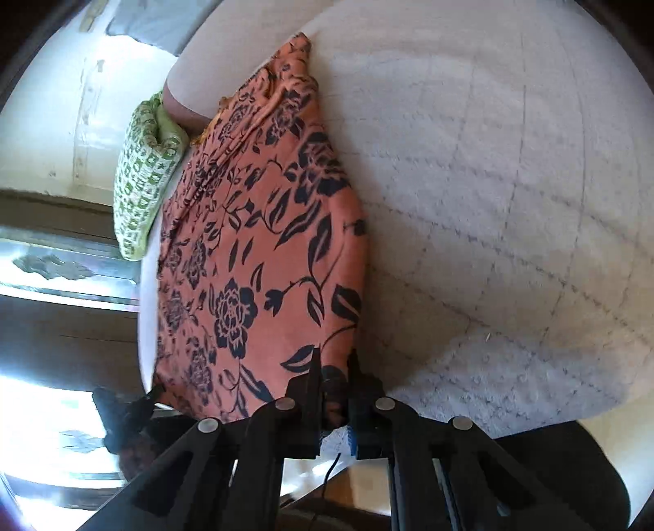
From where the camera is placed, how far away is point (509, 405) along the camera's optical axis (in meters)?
0.091

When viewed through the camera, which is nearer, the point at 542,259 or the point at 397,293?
the point at 542,259

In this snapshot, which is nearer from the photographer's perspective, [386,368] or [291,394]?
[291,394]

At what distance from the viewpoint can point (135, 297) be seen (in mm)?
1036

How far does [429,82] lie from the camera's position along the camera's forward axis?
13.6 centimetres

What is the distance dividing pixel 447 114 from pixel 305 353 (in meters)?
0.190

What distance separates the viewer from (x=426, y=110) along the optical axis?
0.139m

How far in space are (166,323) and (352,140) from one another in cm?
44.2

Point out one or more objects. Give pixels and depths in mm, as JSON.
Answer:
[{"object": "quilted bed cover", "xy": [490, 184], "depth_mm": 111}]

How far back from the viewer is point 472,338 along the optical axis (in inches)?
4.36

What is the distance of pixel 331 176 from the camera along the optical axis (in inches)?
6.59

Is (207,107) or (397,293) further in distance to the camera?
(207,107)

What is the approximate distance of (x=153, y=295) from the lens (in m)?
0.583

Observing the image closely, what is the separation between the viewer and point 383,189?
15.7 cm

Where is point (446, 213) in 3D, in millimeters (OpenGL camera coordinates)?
(65, 42, -128)

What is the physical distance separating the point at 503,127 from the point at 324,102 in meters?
0.183

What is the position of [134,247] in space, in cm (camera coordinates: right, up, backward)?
(-74.2, 14.7, -71.4)

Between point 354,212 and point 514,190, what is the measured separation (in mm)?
99
